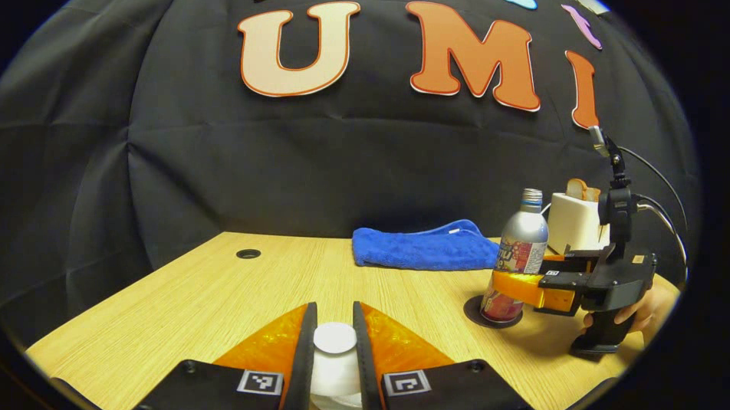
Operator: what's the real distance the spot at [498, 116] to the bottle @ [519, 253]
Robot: 0.427 metres
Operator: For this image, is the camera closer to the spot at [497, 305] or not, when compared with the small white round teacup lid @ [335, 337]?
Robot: no
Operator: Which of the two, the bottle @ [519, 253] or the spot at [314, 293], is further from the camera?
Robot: the spot at [314, 293]
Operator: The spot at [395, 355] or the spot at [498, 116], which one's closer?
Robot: the spot at [395, 355]
